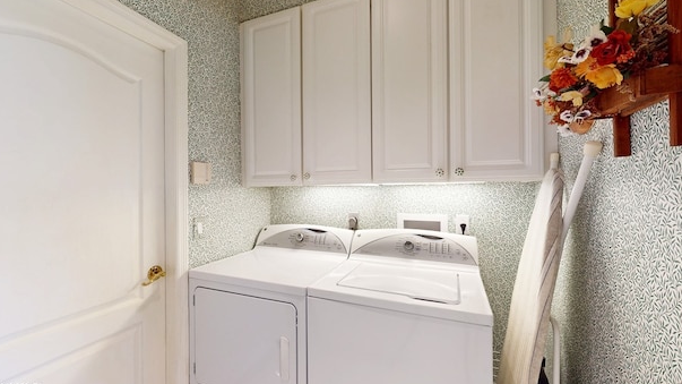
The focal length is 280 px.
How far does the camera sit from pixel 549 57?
748 mm

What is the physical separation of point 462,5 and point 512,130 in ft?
2.23

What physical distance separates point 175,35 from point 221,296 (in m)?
1.38

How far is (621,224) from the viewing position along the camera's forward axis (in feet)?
2.63

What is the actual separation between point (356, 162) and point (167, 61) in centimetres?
115

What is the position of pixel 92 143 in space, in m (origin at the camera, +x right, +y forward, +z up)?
(-1.07, 1.16, 0.21)

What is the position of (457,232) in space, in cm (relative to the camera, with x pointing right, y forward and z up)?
(70, 170, -25)

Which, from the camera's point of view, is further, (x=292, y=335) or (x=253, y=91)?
(x=253, y=91)

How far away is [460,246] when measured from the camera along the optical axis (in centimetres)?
153

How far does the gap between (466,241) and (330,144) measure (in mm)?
939

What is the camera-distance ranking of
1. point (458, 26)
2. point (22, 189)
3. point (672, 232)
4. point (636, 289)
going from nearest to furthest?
point (672, 232), point (636, 289), point (22, 189), point (458, 26)

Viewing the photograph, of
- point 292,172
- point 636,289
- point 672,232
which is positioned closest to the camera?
point 672,232

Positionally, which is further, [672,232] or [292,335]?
[292,335]

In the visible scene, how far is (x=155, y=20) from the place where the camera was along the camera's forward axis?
1345 millimetres

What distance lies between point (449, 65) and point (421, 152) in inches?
18.0

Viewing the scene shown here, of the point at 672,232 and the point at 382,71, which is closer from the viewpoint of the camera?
the point at 672,232

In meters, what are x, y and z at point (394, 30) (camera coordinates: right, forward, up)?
(0.29, 1.51, 0.88)

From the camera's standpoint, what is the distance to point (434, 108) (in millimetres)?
1445

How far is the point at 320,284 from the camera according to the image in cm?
125

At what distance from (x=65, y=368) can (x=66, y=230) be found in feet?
1.83

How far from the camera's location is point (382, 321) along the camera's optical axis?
43.1 inches

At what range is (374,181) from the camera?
5.15 ft

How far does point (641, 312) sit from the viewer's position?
702 millimetres
